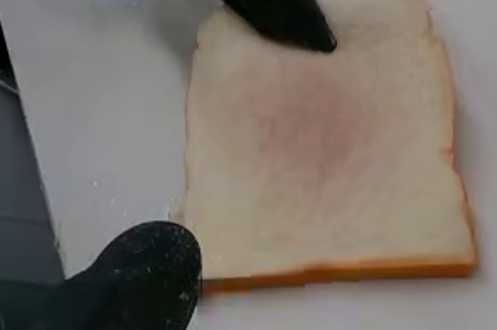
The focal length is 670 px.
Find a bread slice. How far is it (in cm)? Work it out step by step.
Location: (322, 177)
Edges: (188, 146), (452, 130)
Span in pixels = √((452 - 188)² + (146 - 130)²) = 264 px
Physical span ≈ 10.9 cm
Distance from the camera = focal length · physical span / span in pixels = 670 · 10.9 / 264 = 27.7 cm
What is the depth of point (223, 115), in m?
0.283
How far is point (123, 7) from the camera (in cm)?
34.5
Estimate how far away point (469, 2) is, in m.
0.329
